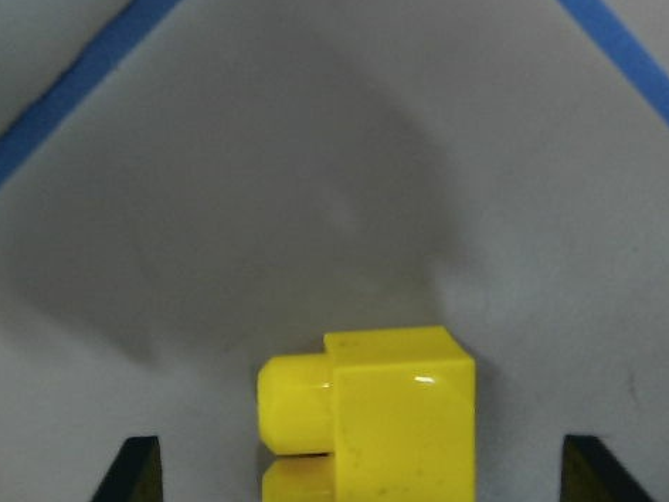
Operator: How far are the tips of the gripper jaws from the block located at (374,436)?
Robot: 0.016 metres
